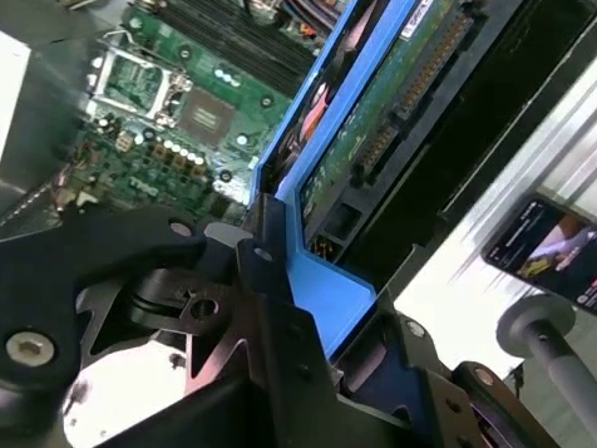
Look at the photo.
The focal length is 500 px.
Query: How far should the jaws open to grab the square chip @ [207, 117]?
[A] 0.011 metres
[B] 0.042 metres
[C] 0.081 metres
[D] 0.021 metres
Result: [B]
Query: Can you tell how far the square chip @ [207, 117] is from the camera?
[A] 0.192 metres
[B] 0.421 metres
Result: [B]
